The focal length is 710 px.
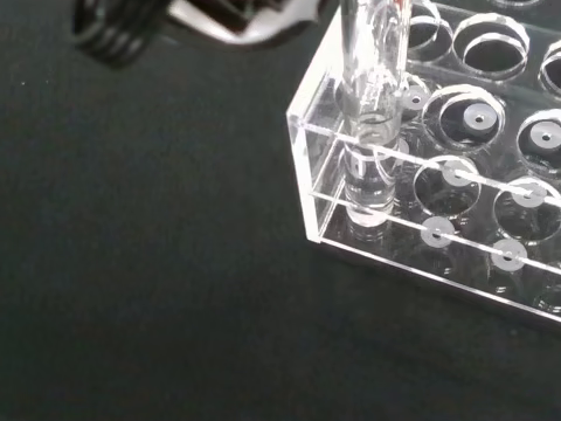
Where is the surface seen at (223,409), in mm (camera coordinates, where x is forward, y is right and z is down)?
(221, -18, 62)

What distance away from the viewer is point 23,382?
231 millimetres

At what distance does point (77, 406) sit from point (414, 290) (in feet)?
0.371

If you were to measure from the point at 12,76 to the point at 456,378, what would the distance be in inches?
7.99

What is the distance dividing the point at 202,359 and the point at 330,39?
0.108 metres

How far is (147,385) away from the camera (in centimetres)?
22.7

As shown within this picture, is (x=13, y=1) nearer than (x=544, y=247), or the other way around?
(x=544, y=247)

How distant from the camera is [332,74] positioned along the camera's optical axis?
18.9 cm

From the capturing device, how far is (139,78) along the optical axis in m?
0.282

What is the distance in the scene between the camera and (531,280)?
0.229 metres

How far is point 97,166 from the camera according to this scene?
26.6cm

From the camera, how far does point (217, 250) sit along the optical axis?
24.6cm

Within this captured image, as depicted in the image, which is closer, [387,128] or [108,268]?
[387,128]

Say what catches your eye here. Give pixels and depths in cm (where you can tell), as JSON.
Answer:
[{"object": "rack", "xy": [511, 234], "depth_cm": 23.4}, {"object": "clear test tube", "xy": [373, 94]}]

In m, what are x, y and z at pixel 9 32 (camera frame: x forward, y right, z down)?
(0.298, -0.110, -0.073)

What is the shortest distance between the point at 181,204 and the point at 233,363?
0.201ft

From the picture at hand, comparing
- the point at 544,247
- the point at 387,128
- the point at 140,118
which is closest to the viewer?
the point at 387,128

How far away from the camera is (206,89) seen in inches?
10.90
